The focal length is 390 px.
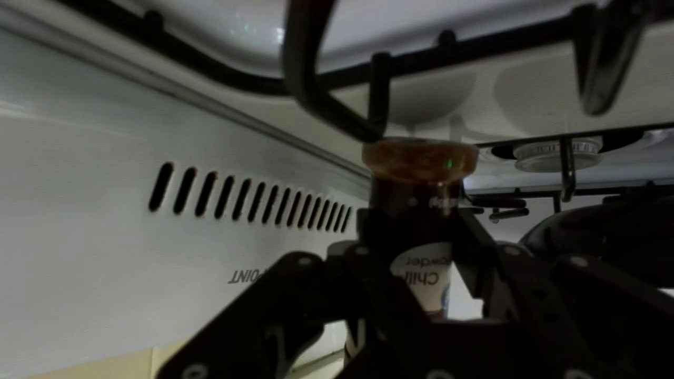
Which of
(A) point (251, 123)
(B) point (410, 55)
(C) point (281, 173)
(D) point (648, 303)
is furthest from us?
(C) point (281, 173)

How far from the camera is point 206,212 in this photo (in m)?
0.17

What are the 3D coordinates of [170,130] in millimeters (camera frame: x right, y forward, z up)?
(-62, 142, 22)

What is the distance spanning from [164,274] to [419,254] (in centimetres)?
10.2

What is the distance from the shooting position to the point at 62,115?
4.46 inches

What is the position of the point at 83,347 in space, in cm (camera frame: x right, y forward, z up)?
(-9.0, 13.7, -5.5)

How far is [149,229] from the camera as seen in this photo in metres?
0.14

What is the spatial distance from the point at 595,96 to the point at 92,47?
0.13 metres

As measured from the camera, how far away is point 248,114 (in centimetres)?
16.5

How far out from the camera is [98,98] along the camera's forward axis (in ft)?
0.39

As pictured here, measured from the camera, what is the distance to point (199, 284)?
174mm

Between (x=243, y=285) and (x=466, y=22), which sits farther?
(x=243, y=285)

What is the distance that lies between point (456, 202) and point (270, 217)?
9.6cm

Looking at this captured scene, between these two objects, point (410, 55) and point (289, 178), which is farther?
point (289, 178)

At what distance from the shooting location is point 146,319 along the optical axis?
0.16 metres

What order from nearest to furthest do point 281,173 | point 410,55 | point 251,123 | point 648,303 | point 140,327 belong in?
point 648,303
point 410,55
point 140,327
point 251,123
point 281,173

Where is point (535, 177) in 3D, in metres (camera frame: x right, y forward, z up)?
(0.178, 0.352, 0.012)

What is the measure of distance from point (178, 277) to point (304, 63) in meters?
0.13

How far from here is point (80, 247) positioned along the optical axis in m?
0.13

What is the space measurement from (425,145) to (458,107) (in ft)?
0.11

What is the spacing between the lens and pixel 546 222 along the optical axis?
256 mm

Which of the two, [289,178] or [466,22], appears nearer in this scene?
[466,22]

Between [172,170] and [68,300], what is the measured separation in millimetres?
54
